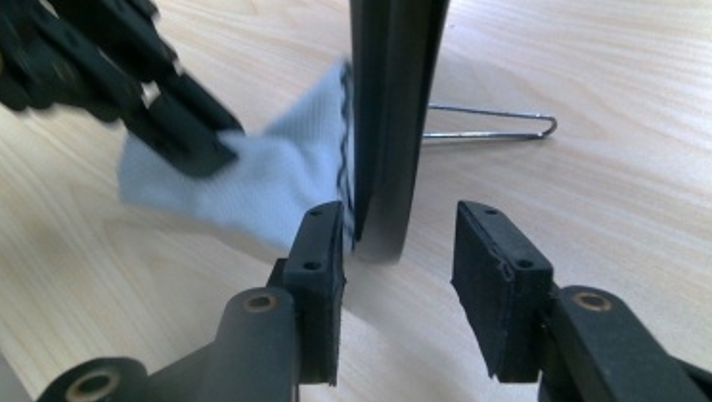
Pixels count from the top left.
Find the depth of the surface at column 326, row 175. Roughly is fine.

~18 cm

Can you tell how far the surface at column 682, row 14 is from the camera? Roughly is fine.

~22 cm

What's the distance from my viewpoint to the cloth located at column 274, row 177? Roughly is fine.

~18 cm

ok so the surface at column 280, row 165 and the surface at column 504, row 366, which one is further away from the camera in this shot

the surface at column 280, row 165

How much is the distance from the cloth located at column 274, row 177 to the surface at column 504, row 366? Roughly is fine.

~13 cm

